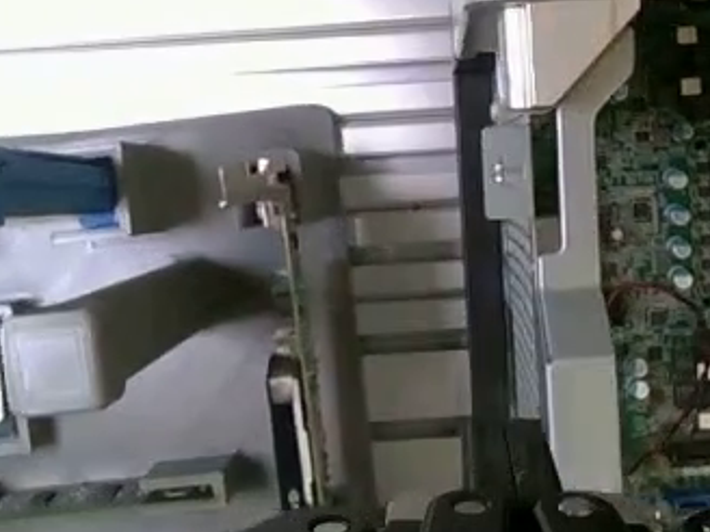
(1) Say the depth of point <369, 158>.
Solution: From where the picture was taken, point <369, 158> is about 37.6 cm away.
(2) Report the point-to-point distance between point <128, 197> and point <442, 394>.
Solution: As the crow flies, point <128, 197> to point <442, 394> is 15.8 cm.
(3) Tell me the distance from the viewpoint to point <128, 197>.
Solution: The camera is separated from point <128, 197> by 34.6 cm.
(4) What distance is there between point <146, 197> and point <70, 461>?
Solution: A string stretched from point <146, 197> to point <70, 461> would measure 12.5 cm.
